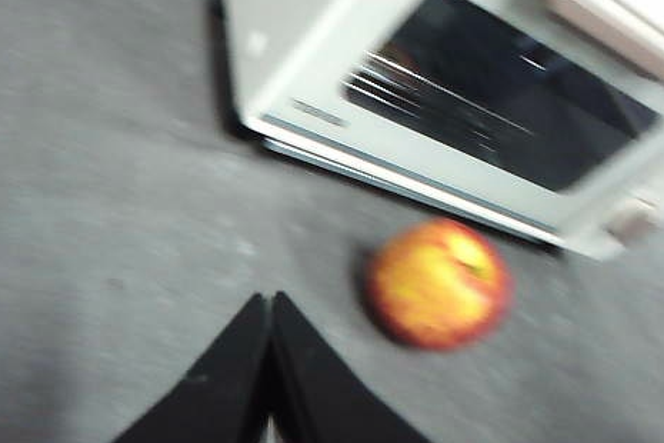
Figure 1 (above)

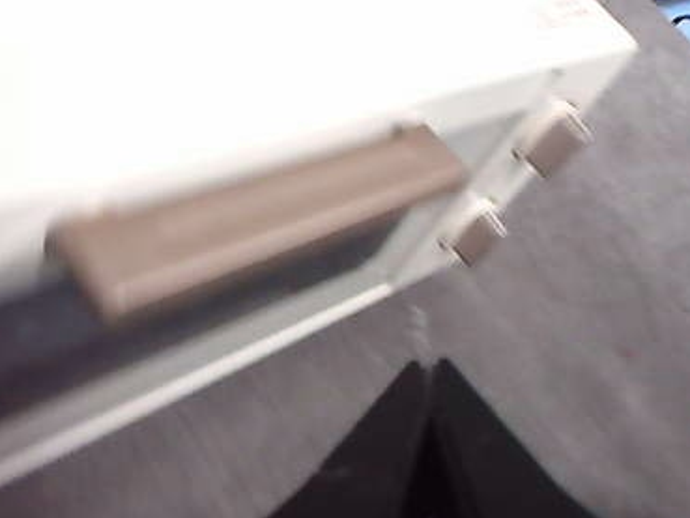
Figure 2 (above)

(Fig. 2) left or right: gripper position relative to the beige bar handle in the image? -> Right
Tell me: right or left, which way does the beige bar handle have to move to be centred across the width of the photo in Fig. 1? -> Left
